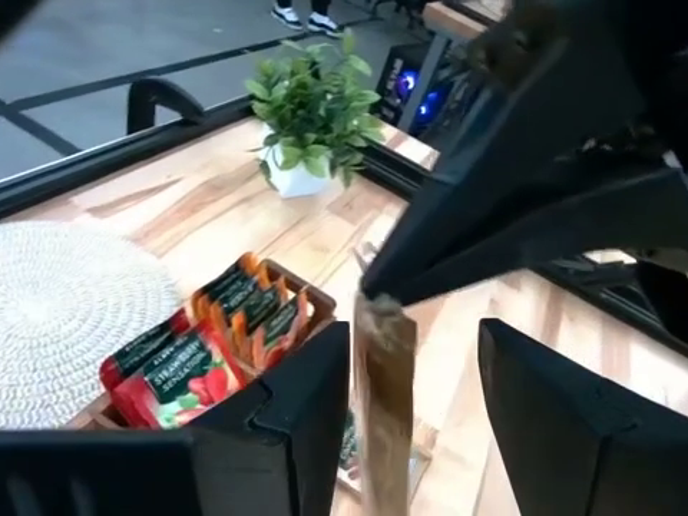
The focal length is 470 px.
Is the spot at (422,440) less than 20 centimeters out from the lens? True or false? False.
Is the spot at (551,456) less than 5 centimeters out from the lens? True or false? False.
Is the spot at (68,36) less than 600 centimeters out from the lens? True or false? True.
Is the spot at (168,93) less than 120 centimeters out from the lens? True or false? True.
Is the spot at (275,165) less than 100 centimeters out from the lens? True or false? True.
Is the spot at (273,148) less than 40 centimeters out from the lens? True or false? False.
